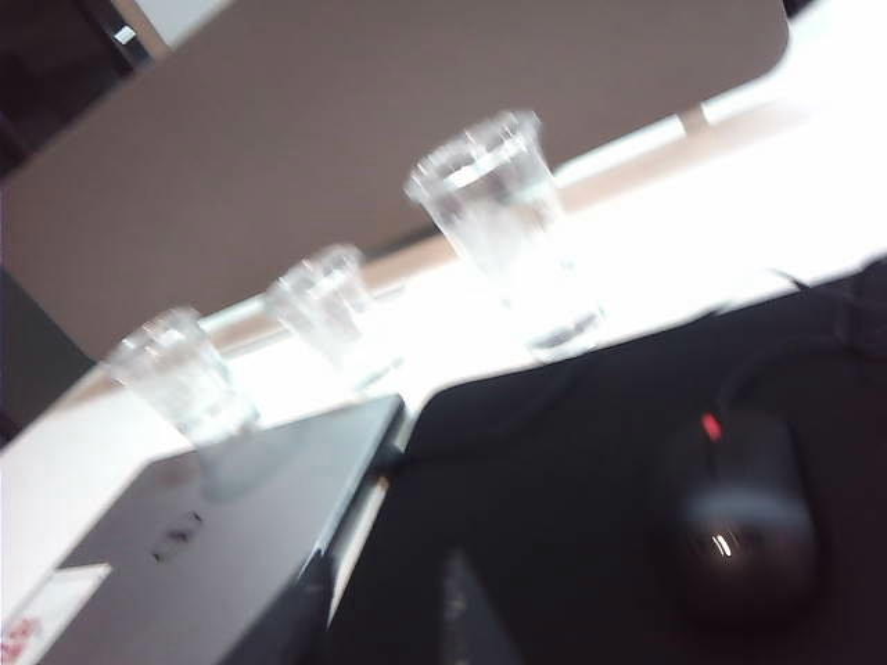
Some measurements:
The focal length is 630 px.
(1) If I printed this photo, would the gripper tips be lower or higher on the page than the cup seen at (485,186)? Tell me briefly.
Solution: The gripper tips are lower in the photo.
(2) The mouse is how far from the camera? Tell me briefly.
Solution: Roughly 22.1 centimetres from the viewpoint.
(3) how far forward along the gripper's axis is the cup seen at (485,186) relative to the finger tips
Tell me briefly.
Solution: About 29.8 centimetres, forward only.
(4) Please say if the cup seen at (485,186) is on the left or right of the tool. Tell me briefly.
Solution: Should be right.
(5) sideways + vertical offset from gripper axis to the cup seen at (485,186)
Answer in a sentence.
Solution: The gripper should go 2.3 centimetres to the right and 3.9 centimetres down.
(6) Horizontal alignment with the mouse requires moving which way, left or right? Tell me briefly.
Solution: The mouse? right.
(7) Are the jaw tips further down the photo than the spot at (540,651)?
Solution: No.
